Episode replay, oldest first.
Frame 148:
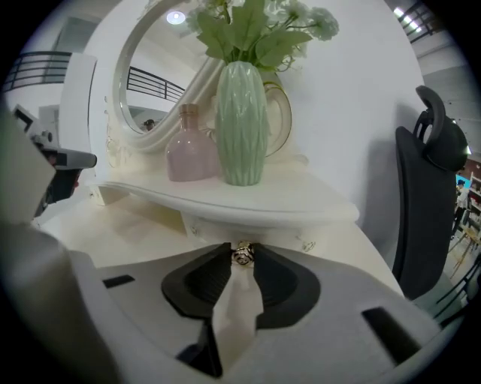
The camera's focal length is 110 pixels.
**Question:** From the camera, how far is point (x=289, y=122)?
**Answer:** Approx. 15.8 cm.

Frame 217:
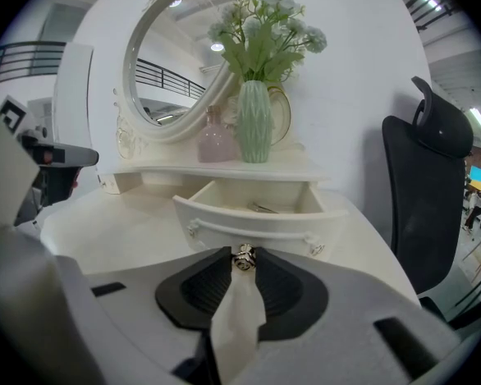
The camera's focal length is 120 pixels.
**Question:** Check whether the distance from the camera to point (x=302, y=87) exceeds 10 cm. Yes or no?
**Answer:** Yes.

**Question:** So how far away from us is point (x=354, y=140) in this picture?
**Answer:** Approx. 22.8 cm.

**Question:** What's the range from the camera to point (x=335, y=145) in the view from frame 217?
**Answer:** Approx. 24.8 cm.

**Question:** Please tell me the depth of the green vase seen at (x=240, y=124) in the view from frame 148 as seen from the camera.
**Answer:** Approx. 9.0 cm.

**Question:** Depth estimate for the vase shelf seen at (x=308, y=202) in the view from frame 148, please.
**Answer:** Approx. 8.6 cm.

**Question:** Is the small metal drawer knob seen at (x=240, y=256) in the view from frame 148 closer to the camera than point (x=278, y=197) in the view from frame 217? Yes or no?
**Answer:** Yes.

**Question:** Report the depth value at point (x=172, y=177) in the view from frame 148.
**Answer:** Approx. 14.3 cm.

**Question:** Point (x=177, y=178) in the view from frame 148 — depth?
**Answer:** Approx. 13.9 cm.

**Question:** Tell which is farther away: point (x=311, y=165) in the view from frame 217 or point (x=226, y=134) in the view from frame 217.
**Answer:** Point (x=226, y=134) in the view from frame 217.

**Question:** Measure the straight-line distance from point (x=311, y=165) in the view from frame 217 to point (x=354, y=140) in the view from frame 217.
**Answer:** Approx. 19.9 cm.

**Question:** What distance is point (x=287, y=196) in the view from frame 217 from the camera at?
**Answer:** Approx. 19.3 cm.

